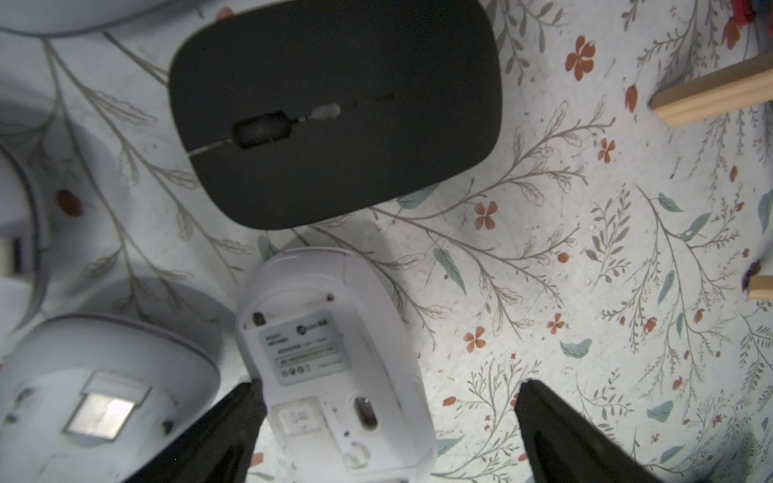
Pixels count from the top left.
In a straight line, is the black mouse at (334, 113) within 0.05 m of where the gripper's fingertips are?
no
Please determine whether the white mouse at (330, 359) exceeds 0.01 m in straight-line distance from the gripper's fingertips.
yes
